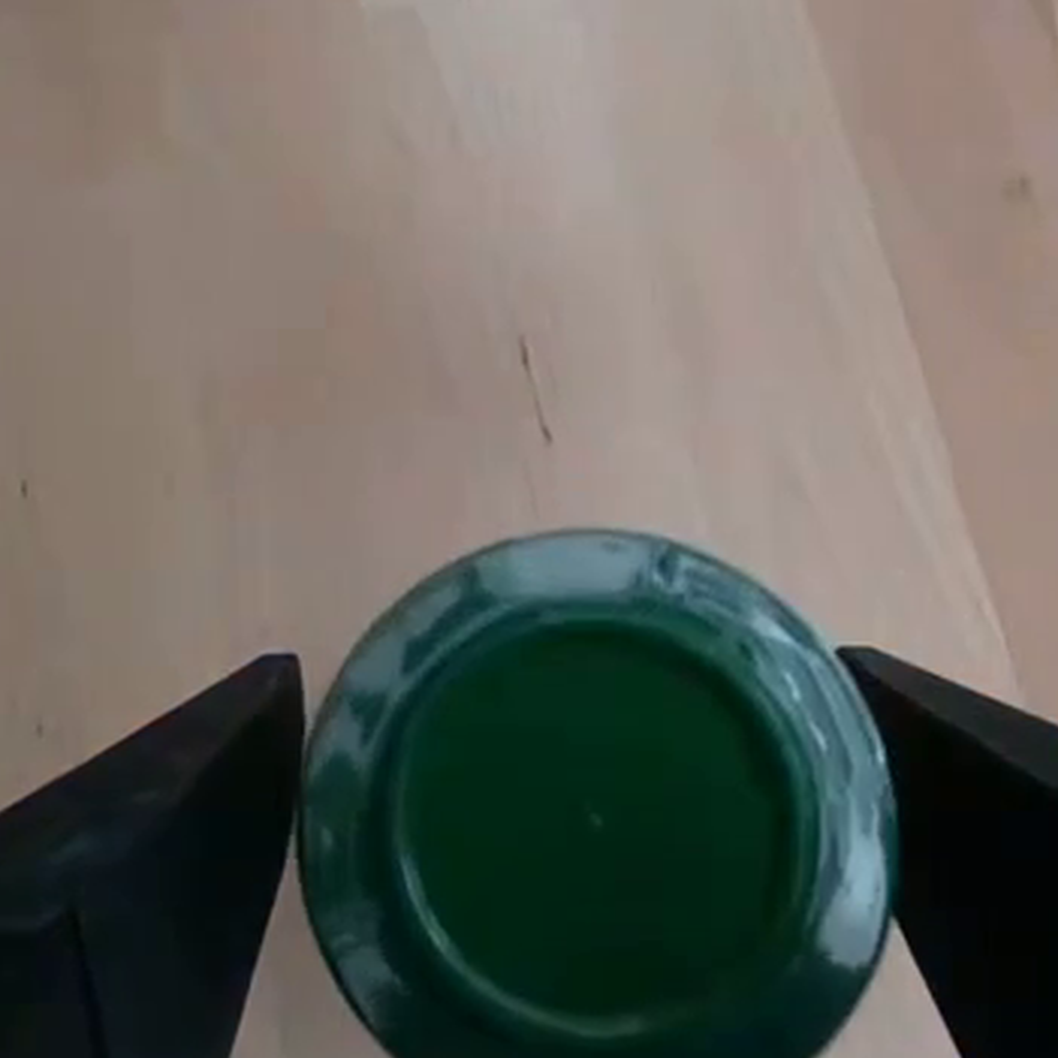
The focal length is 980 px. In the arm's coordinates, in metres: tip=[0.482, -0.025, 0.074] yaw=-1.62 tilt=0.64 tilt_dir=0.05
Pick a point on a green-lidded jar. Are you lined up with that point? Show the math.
Green-lidded jar: pixel (601, 851)
Going straight down, the gripper lands at: (561, 694)
Offset right in the image: about 0.003 m
Offset up in the image: about -0.015 m
Image right, in the arm's axes = (cos(yaw), sin(yaw)) = (cos(-1.62), sin(-1.62)) = (-0.049, -0.999)
Image up, in the arm's axes = (-sin(yaw), cos(yaw)) = (0.999, -0.049)
Move = offset right * image right + offset up * image up = 0.003 * (-0.049, -0.999) + (-0.015) * (0.999, -0.049) = (-0.015, -0.002) m
New position = tip + move = (0.482, -0.025) + (-0.015, -0.002) = (0.467, -0.027) m
Length of the move = sqrt((-0.015)^2 + (-0.002)^2) = 0.015 m
Lined up (within 0.02 m)? 0.015 < 0.02, so yes
